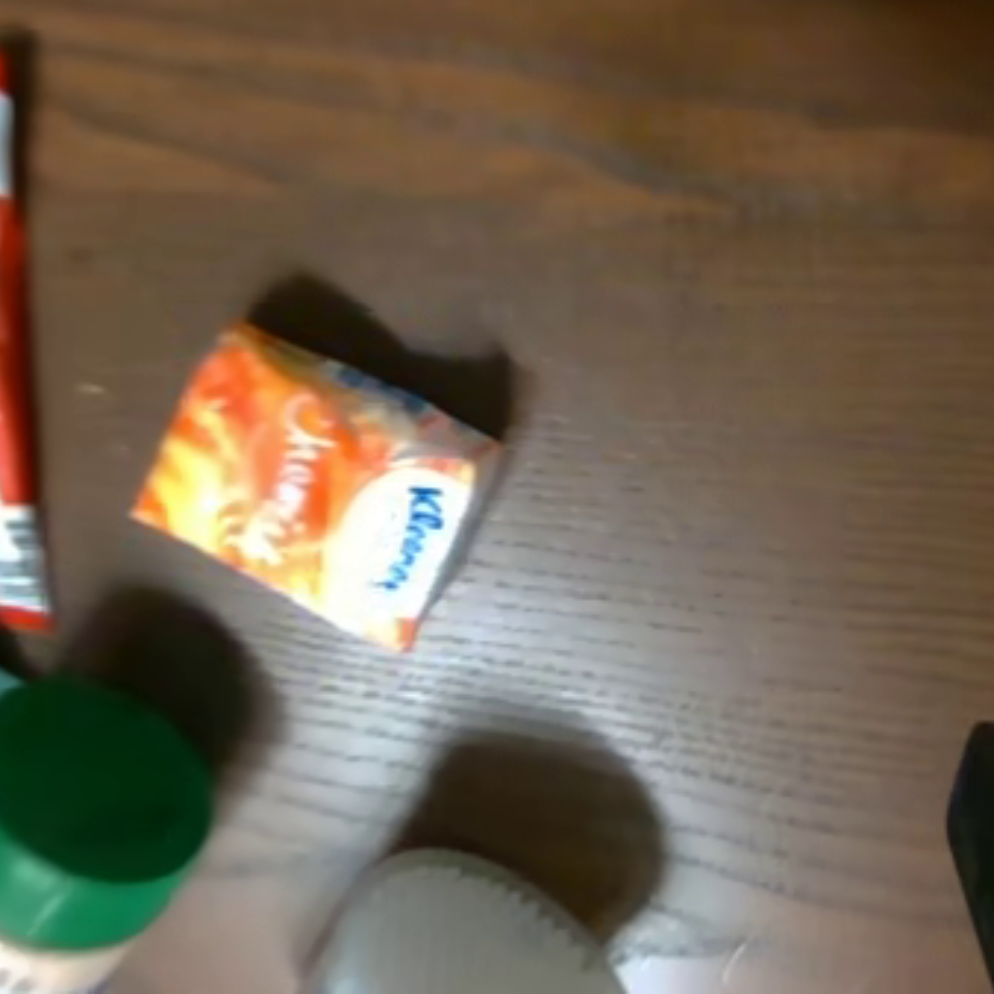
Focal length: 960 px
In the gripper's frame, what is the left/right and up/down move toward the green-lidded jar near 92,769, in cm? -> 9.3 cm left, 9.8 cm down.
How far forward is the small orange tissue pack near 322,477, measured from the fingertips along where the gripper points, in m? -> 0.119 m.
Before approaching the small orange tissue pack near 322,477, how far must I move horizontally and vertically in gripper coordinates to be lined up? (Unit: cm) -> 3.1 cm left, 2.0 cm down.
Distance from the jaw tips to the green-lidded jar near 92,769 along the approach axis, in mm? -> 112 mm.
